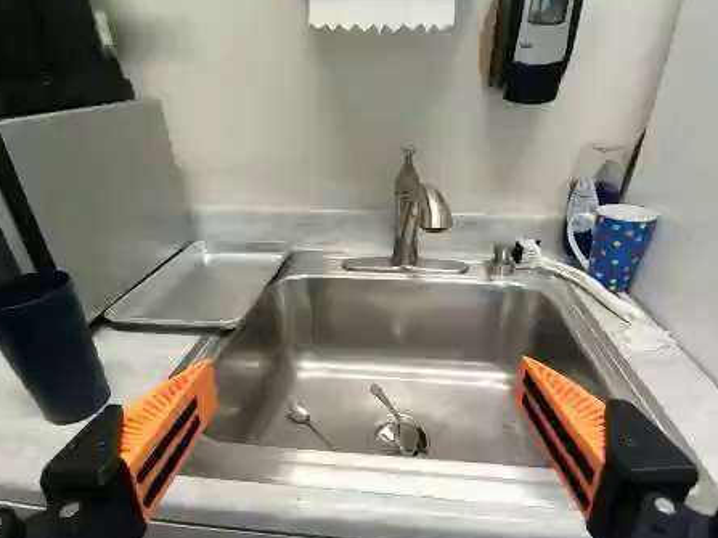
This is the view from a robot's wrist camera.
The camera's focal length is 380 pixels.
> whats closer to the camera the dark cup located at <47, 347> or the surface at <116, 97>
Use a full sentence.
In this photo, of the dark cup located at <47, 347> and the surface at <116, 97>, the one closer to the camera is the dark cup located at <47, 347>.
> Estimate depth: the shallow metal tray located at <199, 283>. Use a full sentence.
The z-distance from the camera to the shallow metal tray located at <199, 283> is 29.1 inches.
> Is the distance from the camera to the blue dotted cup located at <619, 246> greater than the distance to the sink located at <445, 338>?
No.
